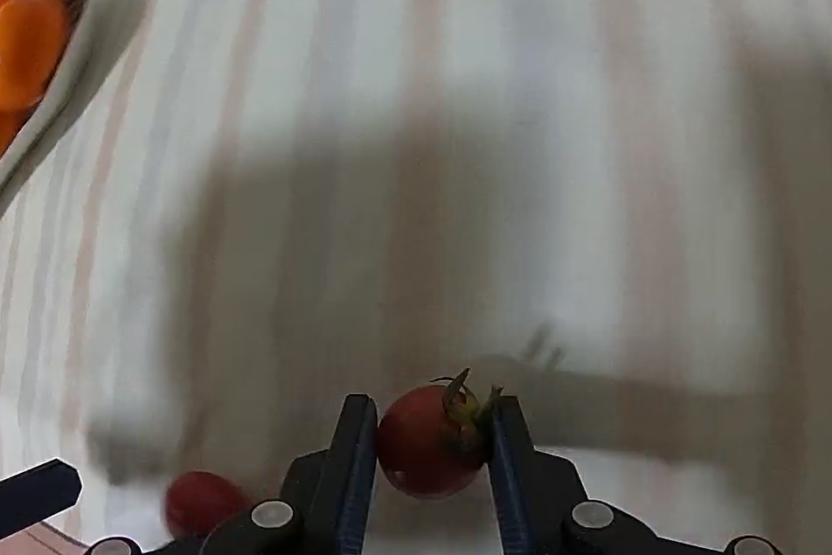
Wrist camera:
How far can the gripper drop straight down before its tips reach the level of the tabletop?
I'd estimate 0.9 in.

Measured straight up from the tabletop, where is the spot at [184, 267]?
It's 0.0 in up.

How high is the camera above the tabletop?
It's 5.9 in up.

